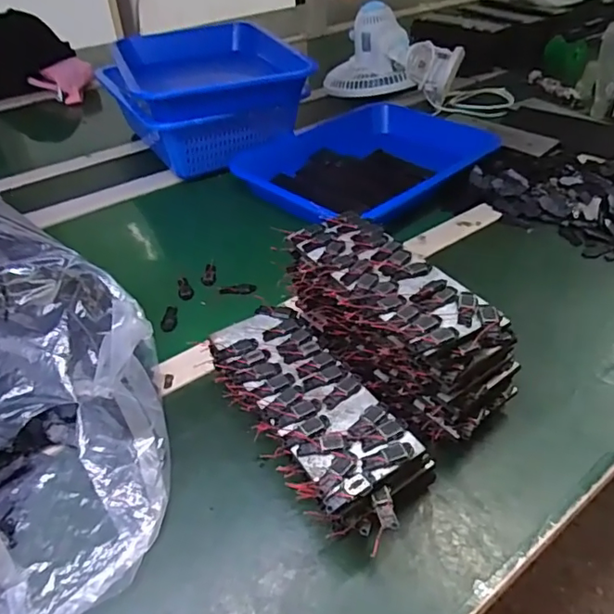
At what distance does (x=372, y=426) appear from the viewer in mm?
403

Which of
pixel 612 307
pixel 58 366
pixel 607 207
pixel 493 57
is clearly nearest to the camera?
pixel 58 366

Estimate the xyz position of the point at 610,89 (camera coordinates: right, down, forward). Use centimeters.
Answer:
(54.8, -39.2, 97.9)

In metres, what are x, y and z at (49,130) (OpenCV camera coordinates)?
(-0.580, -0.398, 1.223)

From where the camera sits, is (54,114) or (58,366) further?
(54,114)

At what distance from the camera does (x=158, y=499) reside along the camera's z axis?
40.4cm

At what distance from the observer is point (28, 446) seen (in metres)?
0.451

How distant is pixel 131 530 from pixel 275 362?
0.166 metres

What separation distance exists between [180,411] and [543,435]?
31.4cm

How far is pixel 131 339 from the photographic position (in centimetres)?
42.0

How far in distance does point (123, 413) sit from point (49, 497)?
95 mm

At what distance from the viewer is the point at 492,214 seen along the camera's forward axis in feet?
2.411

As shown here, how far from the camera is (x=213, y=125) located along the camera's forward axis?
2.666 feet

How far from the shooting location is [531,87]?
3.810ft

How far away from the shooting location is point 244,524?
40.3 centimetres

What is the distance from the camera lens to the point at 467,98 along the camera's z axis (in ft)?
3.586

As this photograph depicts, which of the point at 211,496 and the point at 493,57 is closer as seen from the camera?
the point at 211,496

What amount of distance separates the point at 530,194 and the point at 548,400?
36.7 centimetres

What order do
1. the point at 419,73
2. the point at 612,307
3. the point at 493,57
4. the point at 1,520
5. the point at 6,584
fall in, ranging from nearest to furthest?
1. the point at 6,584
2. the point at 1,520
3. the point at 612,307
4. the point at 419,73
5. the point at 493,57

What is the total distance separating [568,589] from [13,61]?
1577 millimetres

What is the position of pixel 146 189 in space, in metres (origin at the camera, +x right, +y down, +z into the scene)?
(-0.247, -0.180, 0.834)

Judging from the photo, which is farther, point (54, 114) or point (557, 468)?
point (54, 114)

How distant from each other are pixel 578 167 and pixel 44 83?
107.6 cm
